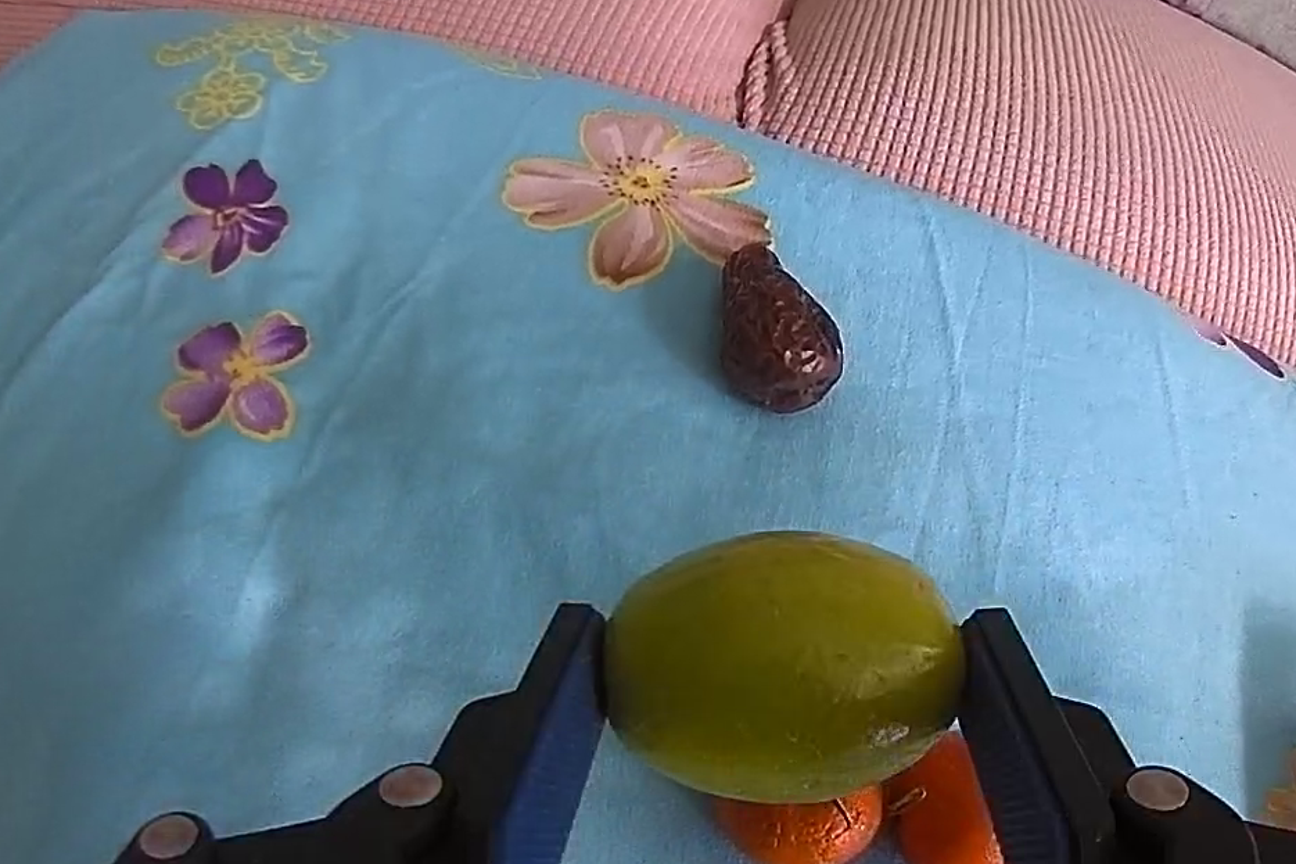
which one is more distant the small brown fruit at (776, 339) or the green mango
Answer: small brown fruit
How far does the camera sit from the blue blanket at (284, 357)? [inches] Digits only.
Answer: 7.9
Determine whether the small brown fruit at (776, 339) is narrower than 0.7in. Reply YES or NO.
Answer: NO
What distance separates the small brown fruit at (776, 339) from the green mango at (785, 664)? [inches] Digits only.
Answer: 5.2
